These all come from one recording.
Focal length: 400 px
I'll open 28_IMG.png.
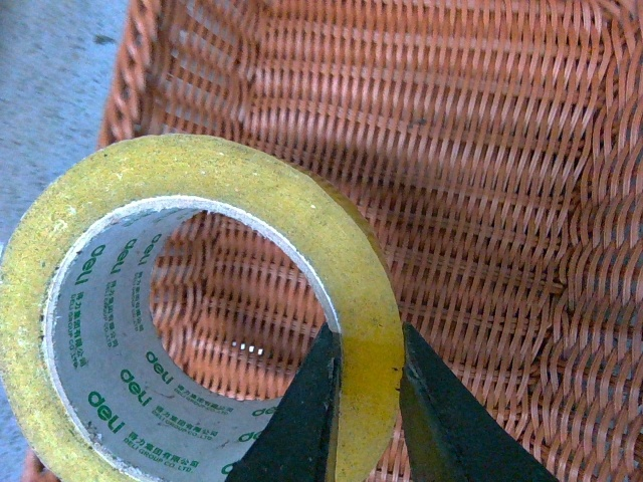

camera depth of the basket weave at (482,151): 19cm
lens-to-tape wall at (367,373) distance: 9cm
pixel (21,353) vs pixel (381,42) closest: Pixel (21,353)
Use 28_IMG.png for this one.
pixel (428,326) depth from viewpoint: 19cm
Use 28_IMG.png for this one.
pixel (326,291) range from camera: 9cm
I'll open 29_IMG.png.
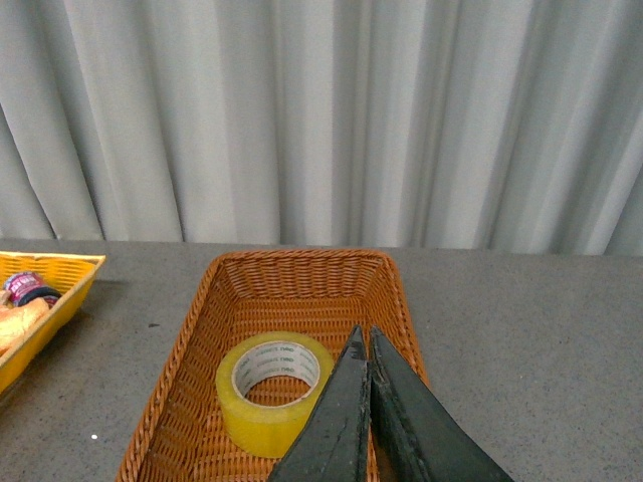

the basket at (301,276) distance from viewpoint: 55cm
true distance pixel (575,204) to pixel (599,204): 3cm
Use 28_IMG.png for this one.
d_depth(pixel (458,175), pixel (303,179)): 10cm
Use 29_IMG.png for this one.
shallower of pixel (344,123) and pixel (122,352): Pixel (122,352)
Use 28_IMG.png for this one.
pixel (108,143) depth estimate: 16cm
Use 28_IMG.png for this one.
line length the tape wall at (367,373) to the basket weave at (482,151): 14cm
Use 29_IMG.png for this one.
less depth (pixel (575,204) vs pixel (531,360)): Pixel (531,360)
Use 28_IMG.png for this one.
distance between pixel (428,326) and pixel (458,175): 7cm
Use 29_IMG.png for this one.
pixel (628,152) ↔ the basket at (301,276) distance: 52cm
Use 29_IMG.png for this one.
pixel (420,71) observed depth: 56cm
